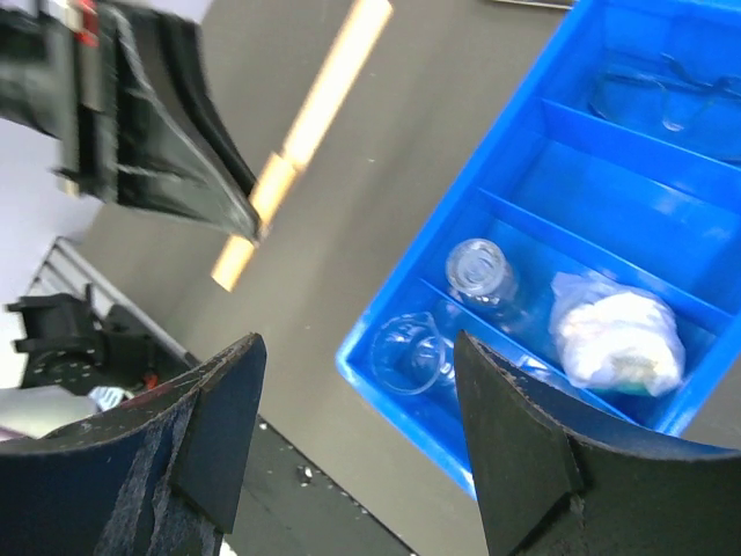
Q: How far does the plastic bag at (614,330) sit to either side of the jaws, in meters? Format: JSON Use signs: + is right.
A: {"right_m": 0.164}
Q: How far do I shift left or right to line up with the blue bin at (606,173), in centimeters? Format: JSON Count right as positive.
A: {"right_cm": 19.5}
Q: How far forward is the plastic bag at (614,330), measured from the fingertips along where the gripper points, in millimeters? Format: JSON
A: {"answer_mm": 85}
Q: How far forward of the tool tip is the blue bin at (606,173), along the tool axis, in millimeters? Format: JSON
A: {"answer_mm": 220}
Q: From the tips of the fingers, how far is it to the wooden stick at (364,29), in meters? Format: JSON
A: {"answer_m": 0.145}
